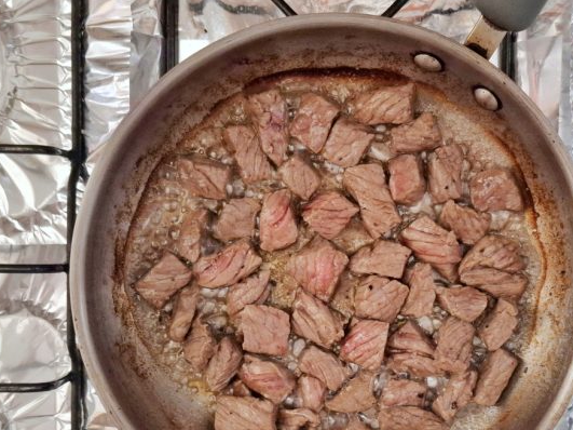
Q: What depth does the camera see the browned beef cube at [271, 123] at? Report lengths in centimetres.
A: approx. 52.9 centimetres
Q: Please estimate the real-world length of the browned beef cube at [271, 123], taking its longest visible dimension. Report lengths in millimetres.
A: approx. 42 millimetres
